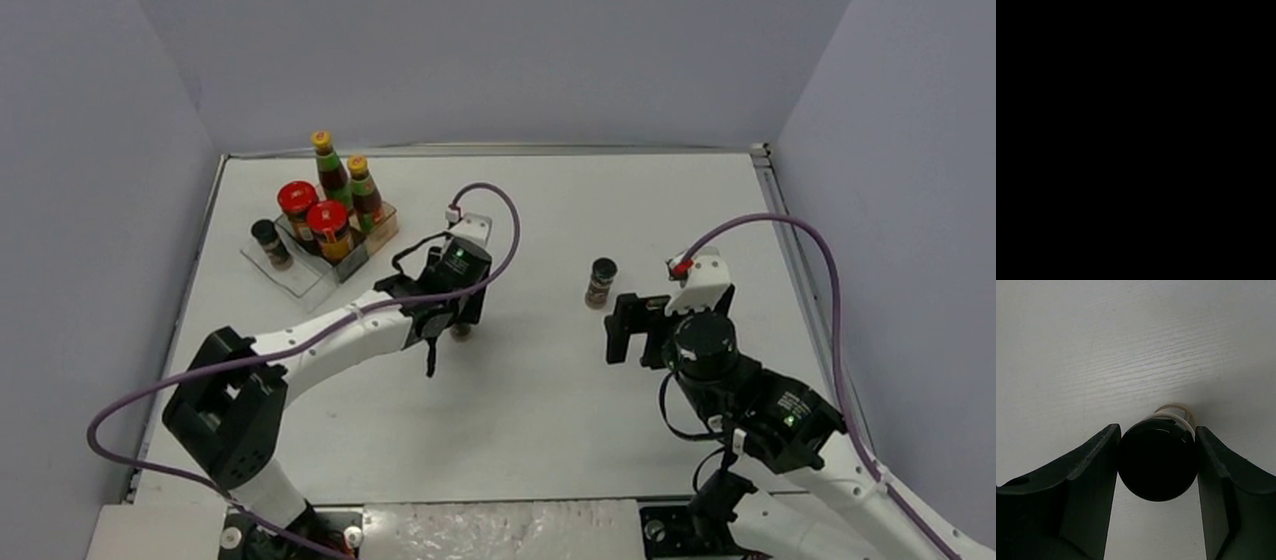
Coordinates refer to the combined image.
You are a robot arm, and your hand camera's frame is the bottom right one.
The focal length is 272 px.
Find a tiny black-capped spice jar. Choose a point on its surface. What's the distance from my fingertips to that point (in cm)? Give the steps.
Where the fingertips would meet: at (1158, 430), depth ≈ 14.9 cm
Tiny black-capped spice jar: at (1158, 461), depth ≈ 12.5 cm
Forward = object depth - fingertip depth = 12.5 - 14.9 = -2.4 cm
Right of the fingertips ≈ 0.1 cm
Down from the fingertips ≈ 1.1 cm
Distance = √(forward² + right² + down²) = √((-2.4)² + 0.1² + 1.1²) = 2.6 cm
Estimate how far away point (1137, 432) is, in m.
0.125
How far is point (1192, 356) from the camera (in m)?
0.234
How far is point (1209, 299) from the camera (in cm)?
23.0
